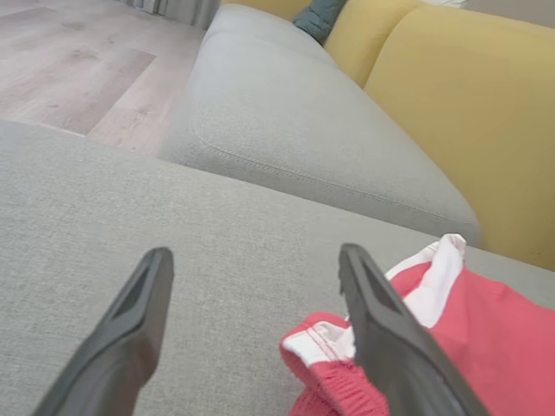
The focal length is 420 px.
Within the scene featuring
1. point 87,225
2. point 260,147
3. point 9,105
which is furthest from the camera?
point 9,105

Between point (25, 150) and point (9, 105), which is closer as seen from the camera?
point (25, 150)

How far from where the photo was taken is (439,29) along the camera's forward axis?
1.248m

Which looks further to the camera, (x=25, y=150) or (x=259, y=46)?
(x=259, y=46)

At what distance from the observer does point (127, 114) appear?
4.850ft

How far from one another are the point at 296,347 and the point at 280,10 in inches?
109.69

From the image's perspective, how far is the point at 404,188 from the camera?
720mm

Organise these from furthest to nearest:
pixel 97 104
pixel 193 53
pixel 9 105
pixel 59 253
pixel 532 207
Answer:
1. pixel 193 53
2. pixel 97 104
3. pixel 9 105
4. pixel 532 207
5. pixel 59 253

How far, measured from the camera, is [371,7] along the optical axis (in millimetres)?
1867

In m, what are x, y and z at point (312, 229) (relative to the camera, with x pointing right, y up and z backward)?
(0.034, -0.021, -0.414)

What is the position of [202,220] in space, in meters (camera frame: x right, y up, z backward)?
(-0.064, -0.010, -0.357)

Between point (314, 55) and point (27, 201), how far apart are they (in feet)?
5.116

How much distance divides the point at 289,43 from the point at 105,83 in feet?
2.467

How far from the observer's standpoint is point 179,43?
2775mm

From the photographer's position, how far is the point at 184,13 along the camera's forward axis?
11.453ft

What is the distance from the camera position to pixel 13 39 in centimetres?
173.5

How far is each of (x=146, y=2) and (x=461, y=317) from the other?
3.745 meters

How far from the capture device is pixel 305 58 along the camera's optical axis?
147.6cm

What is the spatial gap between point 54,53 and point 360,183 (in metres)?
1.643

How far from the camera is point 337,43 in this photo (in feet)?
6.999

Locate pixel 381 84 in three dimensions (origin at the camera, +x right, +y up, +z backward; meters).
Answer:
(0.360, 0.429, -1.503)

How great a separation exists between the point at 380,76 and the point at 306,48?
392 millimetres

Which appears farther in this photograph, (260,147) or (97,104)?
(97,104)
